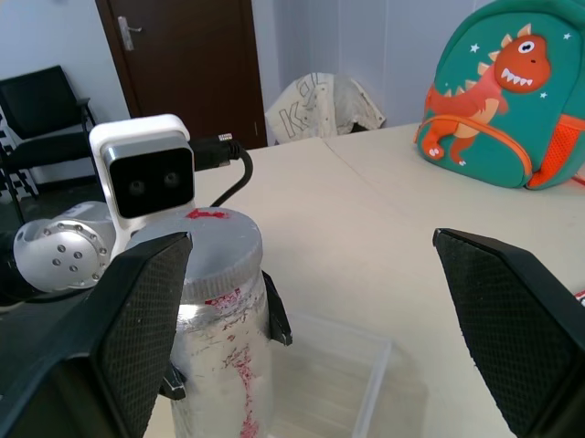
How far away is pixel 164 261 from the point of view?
0.082 meters

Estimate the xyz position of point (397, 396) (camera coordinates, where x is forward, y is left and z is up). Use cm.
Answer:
(27.9, -8.1, -13.7)

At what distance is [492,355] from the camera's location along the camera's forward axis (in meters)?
0.076

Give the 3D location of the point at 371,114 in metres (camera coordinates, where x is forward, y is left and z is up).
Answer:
(1.391, -0.306, 0.408)

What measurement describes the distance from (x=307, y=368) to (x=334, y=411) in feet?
0.140

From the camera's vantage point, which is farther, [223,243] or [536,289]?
[223,243]

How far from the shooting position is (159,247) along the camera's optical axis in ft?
0.270

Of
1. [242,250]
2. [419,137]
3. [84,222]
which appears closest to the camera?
[242,250]

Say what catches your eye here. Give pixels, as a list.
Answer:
- clear box (340, 368)

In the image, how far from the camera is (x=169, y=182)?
201 millimetres

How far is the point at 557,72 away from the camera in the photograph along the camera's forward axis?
50.6 cm

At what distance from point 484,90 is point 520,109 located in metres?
0.066

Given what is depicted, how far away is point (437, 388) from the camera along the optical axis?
11.14 inches

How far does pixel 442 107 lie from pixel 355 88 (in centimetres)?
91.6

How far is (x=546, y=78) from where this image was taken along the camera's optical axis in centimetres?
51.4

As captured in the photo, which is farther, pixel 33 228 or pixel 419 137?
pixel 419 137

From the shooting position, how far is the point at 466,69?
0.597 metres

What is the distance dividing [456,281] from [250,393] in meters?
0.115
